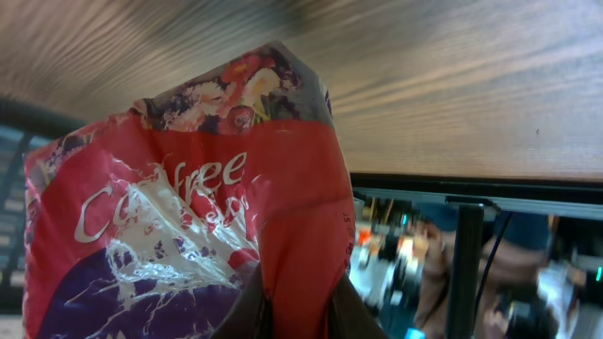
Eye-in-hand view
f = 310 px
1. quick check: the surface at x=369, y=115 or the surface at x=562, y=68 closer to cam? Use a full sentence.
Depth-wise, of the surface at x=369, y=115 and the surface at x=562, y=68, the nearer is the surface at x=562, y=68.
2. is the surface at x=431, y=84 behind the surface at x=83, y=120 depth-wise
Nope
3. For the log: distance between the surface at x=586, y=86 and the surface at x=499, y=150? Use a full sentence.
The vector from the surface at x=586, y=86 to the surface at x=499, y=150 has a length of 0.096m.
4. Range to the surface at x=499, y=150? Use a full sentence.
From where the picture was taken, the surface at x=499, y=150 is about 0.226m away.
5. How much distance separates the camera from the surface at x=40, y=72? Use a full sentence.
Along the camera's viewing axis, the surface at x=40, y=72 is 0.295m out.
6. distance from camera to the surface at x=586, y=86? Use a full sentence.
Along the camera's viewing axis, the surface at x=586, y=86 is 0.135m out.
